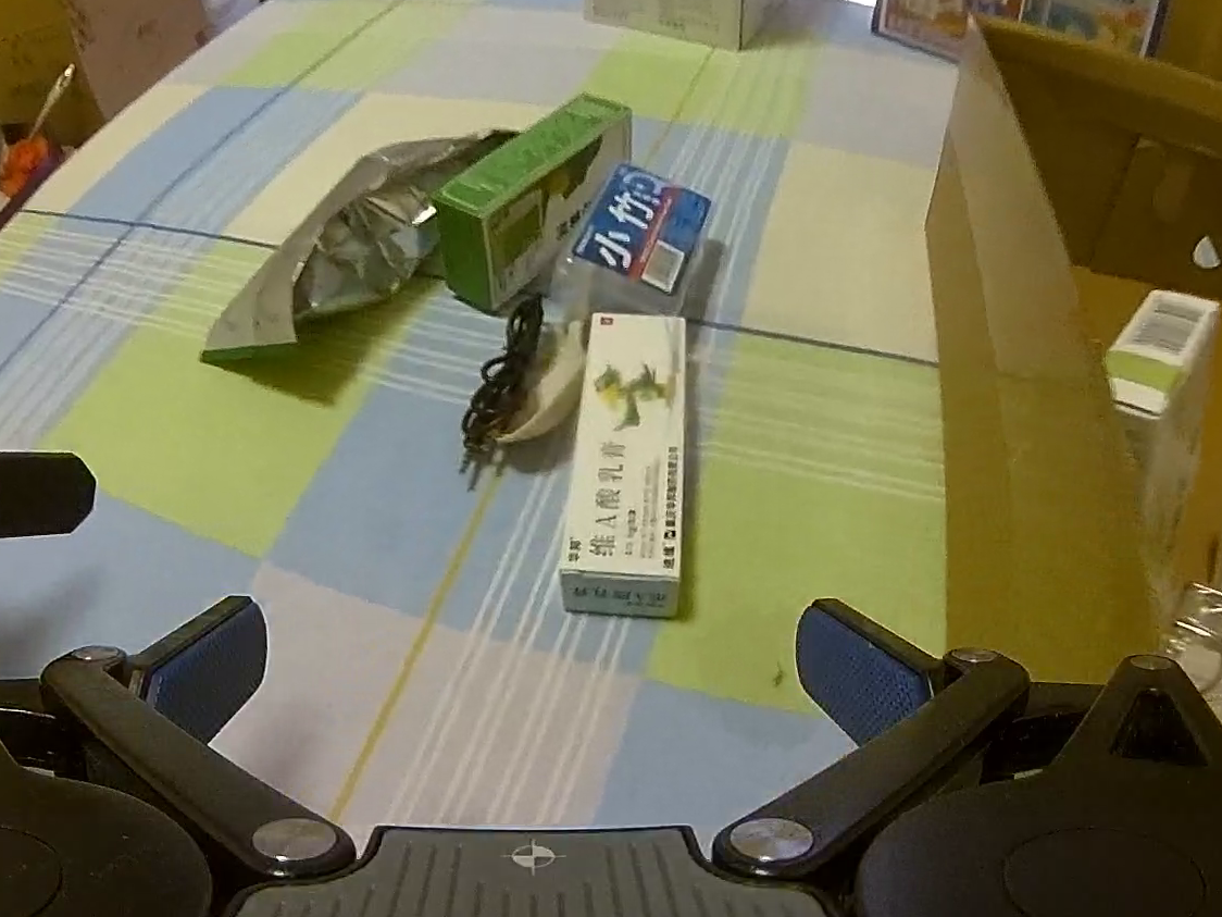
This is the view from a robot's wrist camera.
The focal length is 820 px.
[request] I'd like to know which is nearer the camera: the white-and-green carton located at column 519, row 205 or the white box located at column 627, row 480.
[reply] the white box
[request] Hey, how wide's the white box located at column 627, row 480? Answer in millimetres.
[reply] 38mm
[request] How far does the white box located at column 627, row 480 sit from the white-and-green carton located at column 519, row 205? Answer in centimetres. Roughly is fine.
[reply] 14cm
